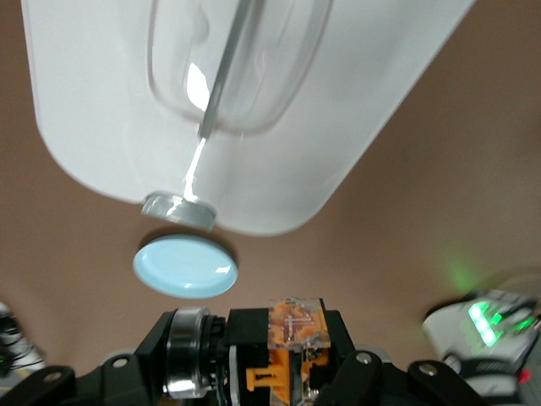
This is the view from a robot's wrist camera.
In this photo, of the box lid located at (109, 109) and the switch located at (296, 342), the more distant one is the box lid.
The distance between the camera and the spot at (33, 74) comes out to 0.215 meters.
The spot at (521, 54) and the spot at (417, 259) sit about 0.359 meters from each other.
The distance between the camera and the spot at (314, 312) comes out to 0.138 meters.
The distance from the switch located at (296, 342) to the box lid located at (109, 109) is 0.205 meters.
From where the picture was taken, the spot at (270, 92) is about 0.224 meters away.
